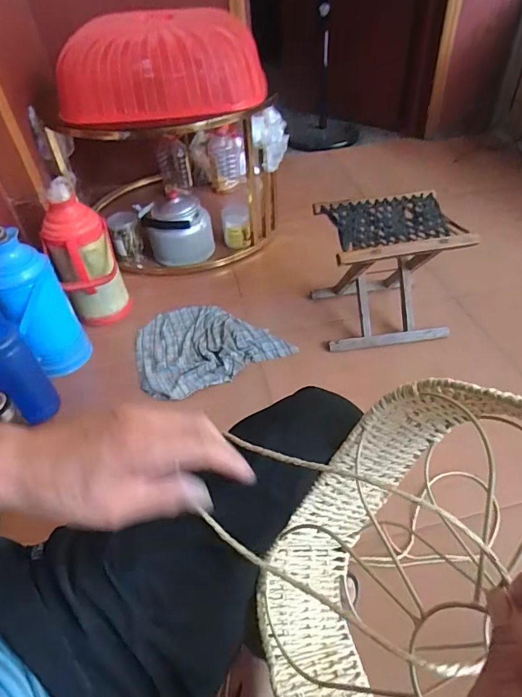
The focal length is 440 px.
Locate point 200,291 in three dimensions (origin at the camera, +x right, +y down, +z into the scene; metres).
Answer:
(-0.189, -0.177, 1.357)

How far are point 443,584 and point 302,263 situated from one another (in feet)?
3.071

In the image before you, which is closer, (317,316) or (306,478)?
(306,478)

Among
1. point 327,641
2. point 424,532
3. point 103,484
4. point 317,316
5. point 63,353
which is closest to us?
point 103,484

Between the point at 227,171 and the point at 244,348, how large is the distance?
98.2 cm

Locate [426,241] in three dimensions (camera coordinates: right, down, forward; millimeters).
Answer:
(358, -231, 948)

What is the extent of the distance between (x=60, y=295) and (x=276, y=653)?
3.053 ft

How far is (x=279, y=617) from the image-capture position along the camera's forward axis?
38.4 cm

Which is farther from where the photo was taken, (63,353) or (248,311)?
(248,311)

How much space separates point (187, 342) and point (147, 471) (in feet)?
2.899

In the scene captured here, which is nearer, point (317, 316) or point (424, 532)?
point (424, 532)

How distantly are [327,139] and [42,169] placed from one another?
136.7cm

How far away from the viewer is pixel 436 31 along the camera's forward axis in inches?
79.94

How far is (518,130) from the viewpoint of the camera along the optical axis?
1.702 m

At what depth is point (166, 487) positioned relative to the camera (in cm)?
31.7

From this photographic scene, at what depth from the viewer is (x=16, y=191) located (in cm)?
113.4

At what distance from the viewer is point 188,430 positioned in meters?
0.323

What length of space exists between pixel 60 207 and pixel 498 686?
112.7 cm

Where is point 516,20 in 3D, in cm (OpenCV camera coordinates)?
(112.0, -143.6, 191.3)

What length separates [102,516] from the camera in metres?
0.304

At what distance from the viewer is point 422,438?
1.349 ft

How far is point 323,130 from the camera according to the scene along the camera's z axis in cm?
209.4

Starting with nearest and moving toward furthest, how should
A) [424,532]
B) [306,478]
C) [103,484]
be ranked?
[103,484], [306,478], [424,532]
